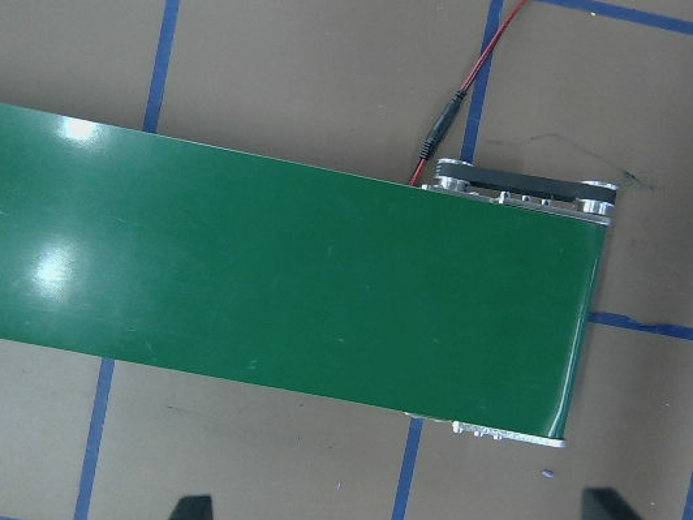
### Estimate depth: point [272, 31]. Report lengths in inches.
18.3 inches

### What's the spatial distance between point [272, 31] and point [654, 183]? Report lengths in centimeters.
32.3 centimeters

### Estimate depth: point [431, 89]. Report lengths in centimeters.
47.2 centimeters

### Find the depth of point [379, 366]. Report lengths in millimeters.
405 millimeters

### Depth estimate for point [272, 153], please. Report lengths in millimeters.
466 millimeters

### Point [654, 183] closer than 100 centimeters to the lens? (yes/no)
Yes

